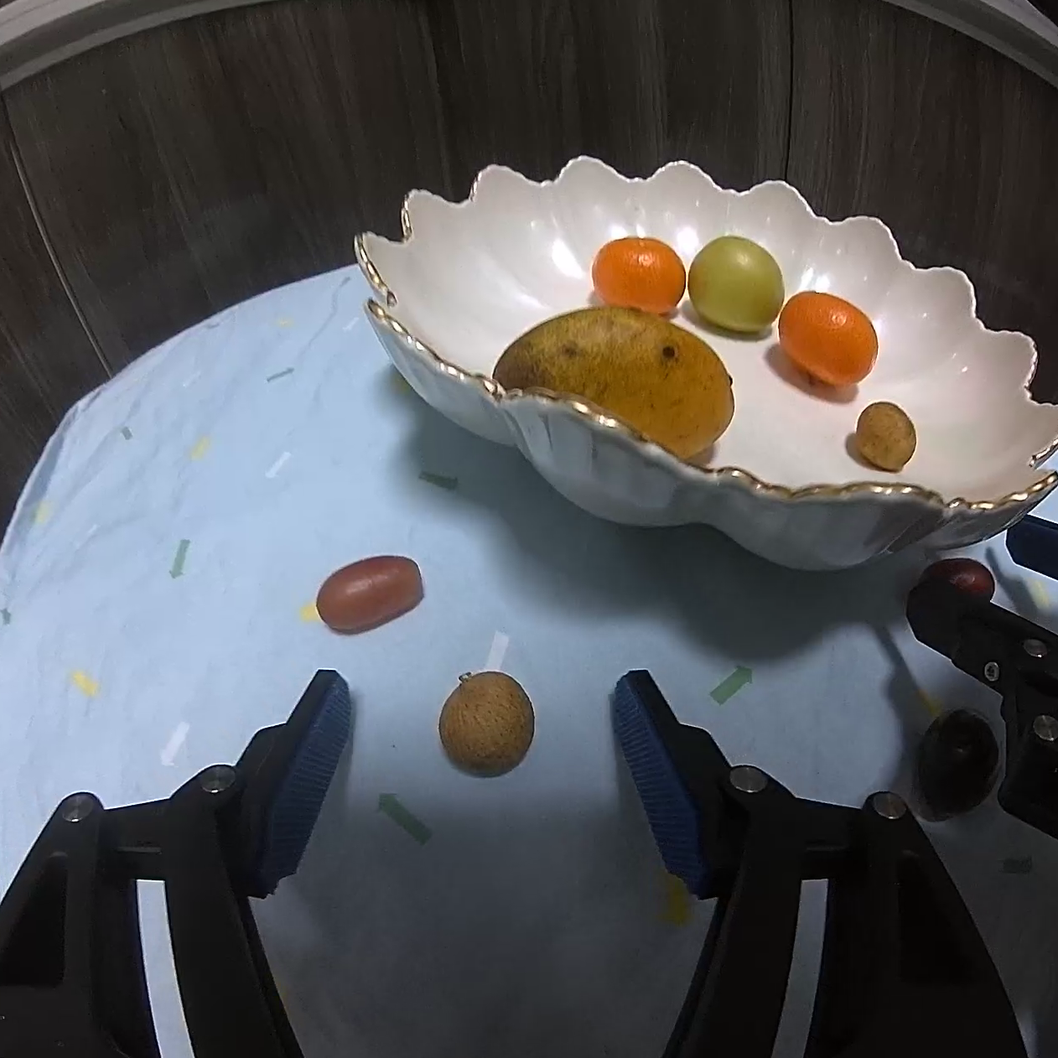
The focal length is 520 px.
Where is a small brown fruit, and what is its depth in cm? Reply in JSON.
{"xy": [489, 712], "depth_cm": 10.8}
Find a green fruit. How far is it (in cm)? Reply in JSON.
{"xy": [736, 288], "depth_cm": 18.8}
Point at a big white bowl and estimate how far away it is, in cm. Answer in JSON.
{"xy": [479, 269], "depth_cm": 21.5}
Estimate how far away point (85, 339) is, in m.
0.295
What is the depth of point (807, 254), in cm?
21.6
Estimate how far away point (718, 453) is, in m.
0.163
